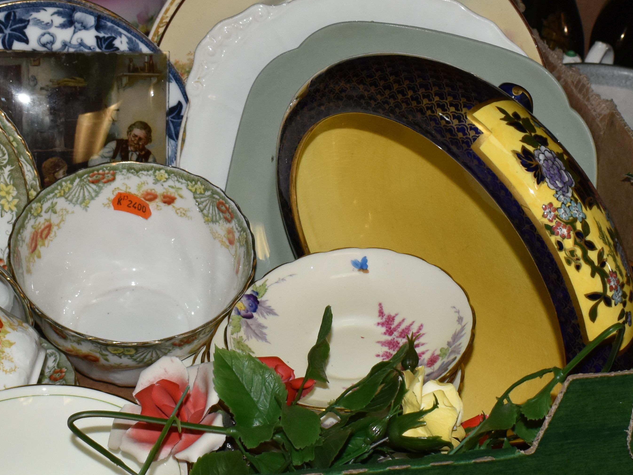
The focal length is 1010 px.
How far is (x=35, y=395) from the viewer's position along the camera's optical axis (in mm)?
568

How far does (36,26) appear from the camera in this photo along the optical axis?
27.5 inches

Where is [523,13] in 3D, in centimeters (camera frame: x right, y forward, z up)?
(15, 73, 16)

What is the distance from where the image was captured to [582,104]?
0.67 m

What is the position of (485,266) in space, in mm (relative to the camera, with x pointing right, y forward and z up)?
(110, 655, -19)

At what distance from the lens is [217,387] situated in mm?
486

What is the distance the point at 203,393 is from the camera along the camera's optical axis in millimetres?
509

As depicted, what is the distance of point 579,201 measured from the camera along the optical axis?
0.51 metres

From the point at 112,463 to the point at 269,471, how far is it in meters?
0.10

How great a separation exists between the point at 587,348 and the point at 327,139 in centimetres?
25

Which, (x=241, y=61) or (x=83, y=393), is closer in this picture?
(x=83, y=393)

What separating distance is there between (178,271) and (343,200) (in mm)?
125

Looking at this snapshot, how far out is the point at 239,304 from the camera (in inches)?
24.0

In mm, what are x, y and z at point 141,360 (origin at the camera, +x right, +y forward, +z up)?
(-102, 608, -71)

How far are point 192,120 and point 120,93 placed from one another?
54 mm

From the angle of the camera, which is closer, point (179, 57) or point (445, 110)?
point (445, 110)

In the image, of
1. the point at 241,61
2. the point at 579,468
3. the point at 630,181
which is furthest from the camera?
the point at 241,61

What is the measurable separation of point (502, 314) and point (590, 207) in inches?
6.3

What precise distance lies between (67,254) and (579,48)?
505 millimetres

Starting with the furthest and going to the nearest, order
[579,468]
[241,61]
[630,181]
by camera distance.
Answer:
[241,61]
[630,181]
[579,468]

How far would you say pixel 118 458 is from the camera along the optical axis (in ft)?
1.75

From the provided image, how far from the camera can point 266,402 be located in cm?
49
